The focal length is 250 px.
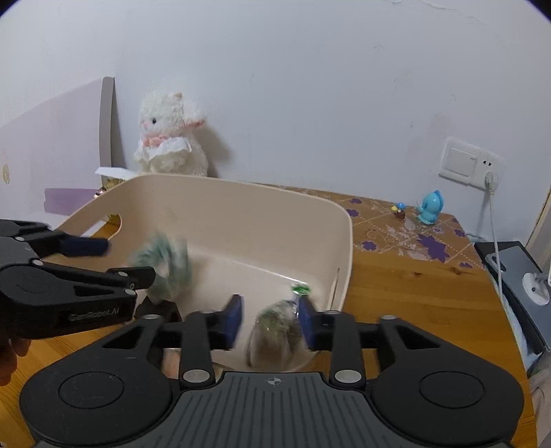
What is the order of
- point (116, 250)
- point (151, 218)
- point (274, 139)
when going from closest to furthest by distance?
point (116, 250) < point (151, 218) < point (274, 139)

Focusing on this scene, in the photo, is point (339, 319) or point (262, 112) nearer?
point (339, 319)

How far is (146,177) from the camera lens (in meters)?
0.321

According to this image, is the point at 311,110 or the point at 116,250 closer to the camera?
the point at 116,250

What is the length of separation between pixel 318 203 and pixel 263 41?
1.243ft

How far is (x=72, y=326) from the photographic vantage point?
0.317 ft

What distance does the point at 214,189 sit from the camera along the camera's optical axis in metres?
0.309

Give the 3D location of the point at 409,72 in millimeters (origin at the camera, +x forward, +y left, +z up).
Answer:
(365, -264, 331)

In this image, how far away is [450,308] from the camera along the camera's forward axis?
294 millimetres

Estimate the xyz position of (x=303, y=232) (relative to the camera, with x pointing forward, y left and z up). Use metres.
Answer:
(0.296, -0.036, 0.013)

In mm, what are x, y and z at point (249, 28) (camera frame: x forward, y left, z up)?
(377, 46, 424)

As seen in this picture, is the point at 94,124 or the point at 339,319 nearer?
the point at 339,319

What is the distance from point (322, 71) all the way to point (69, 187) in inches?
29.35

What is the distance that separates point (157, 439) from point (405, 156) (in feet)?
1.881

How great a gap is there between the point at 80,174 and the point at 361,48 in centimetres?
74.8

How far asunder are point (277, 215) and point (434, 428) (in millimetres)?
275

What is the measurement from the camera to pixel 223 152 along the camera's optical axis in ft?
1.828

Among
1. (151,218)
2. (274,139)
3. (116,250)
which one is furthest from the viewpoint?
(274,139)

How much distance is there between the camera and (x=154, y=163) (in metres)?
0.439

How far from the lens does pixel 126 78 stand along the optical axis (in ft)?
1.539

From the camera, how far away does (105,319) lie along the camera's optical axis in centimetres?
11.7

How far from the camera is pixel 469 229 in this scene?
0.517m

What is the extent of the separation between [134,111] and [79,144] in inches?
7.25
